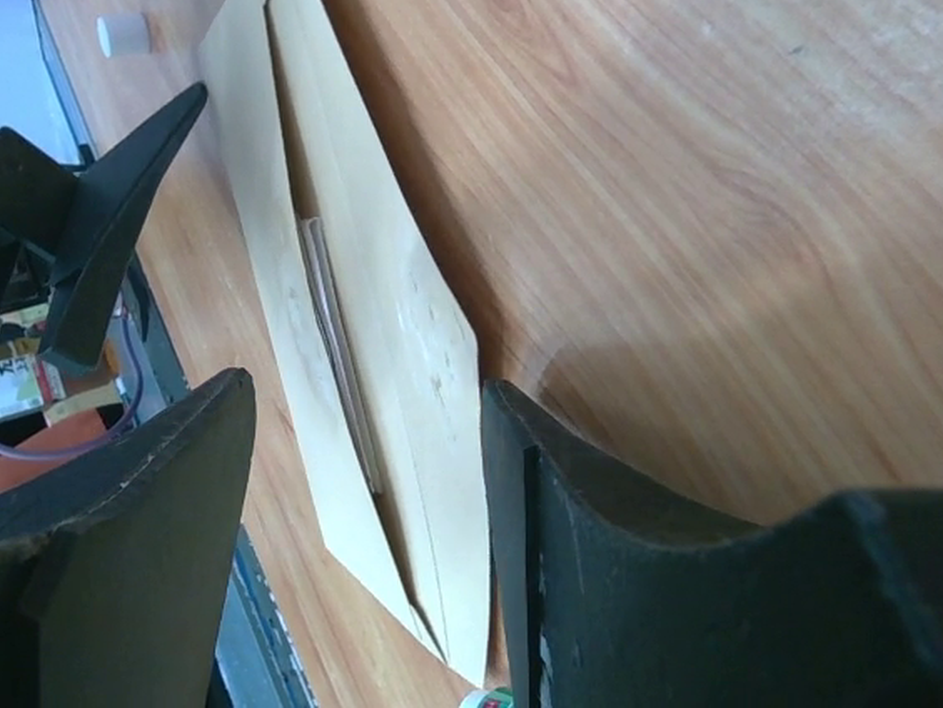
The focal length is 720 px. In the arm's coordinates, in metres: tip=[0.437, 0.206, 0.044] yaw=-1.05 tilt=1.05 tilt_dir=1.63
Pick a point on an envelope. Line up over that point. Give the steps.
Envelope: at (304, 157)
Going straight down, the gripper lands at: (469, 352)
Error right in the picture ≈ -0.086 m
Error up in the picture ≈ 0.024 m
Picture right, in the arm's axes = (cos(yaw), sin(yaw)) = (cos(-1.05), sin(-1.05)) = (0.498, -0.867)
Picture up, in the arm's axes = (-sin(yaw), cos(yaw)) = (0.867, 0.498)
Move = error right * picture right + error up * picture up = -0.086 * (0.498, -0.867) + 0.024 * (0.867, 0.498) = (-0.022, 0.087) m
Goal = tip + move = (0.437, 0.206) + (-0.022, 0.087) = (0.415, 0.293) m
Distance to move = sqrt((-0.022)^2 + 0.087^2) = 0.090 m
Lined up to begin with (within 0.02 m)? 0.090 >= 0.02, so no
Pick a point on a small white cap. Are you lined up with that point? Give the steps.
Small white cap: at (122, 30)
Going straight down, the gripper lands at: (469, 352)
Error right in the picture ≈ -0.281 m
Error up in the picture ≈ 0.043 m
Picture right, in the arm's axes = (cos(yaw), sin(yaw)) = (cos(-1.05), sin(-1.05)) = (0.498, -0.867)
Picture up, in the arm's axes = (-sin(yaw), cos(yaw)) = (0.867, 0.498)
Move = error right * picture right + error up * picture up = -0.281 * (0.498, -0.867) + 0.043 * (0.867, 0.498) = (-0.103, 0.265) m
Goal = tip + move = (0.437, 0.206) + (-0.103, 0.265) = (0.334, 0.471) m
Distance to move = sqrt((-0.103)^2 + 0.265^2) = 0.284 m
Lined up (within 0.02 m)? 0.284 >= 0.02, so no
